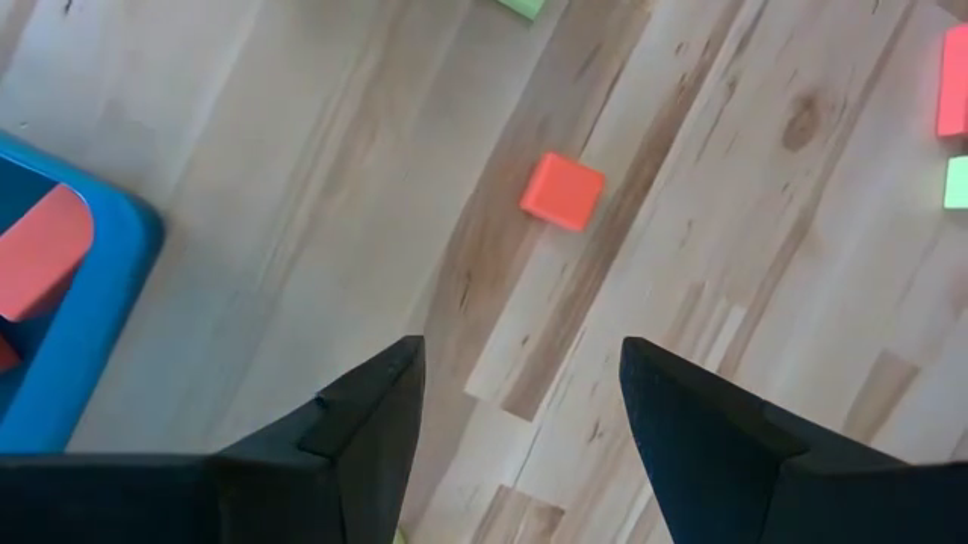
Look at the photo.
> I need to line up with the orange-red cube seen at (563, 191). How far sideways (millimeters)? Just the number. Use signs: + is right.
27
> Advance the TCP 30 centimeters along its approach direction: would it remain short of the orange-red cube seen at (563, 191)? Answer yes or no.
No
